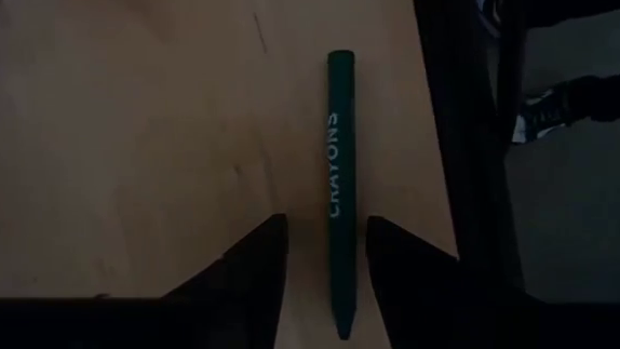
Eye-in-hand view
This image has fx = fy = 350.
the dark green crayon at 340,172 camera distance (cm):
10.9
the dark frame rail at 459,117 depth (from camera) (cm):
11.7
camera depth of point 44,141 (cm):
10.3
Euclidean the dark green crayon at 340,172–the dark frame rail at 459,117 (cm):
4.5
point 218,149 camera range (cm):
11.0
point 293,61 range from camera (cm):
11.2
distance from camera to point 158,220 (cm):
10.8
